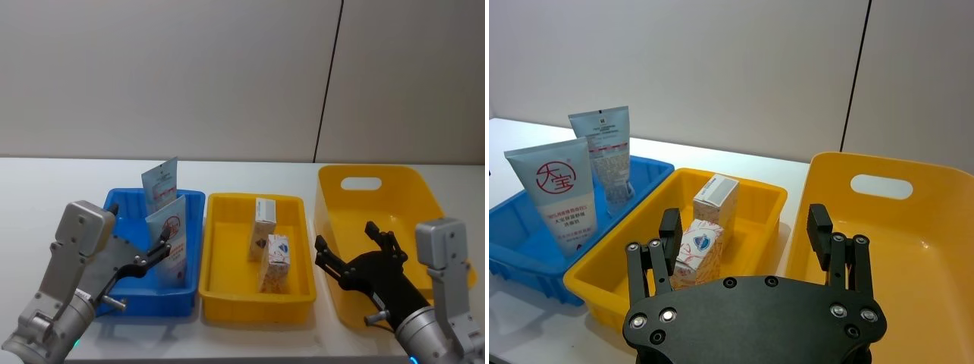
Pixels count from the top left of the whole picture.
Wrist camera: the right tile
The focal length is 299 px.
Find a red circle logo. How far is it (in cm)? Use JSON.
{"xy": [556, 177], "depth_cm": 30.8}
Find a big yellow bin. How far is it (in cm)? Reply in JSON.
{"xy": [913, 251], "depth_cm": 41.3}
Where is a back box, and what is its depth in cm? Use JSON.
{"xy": [715, 199], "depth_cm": 32.8}
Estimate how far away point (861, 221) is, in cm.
45.7
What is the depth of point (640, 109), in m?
0.68
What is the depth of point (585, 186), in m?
0.33
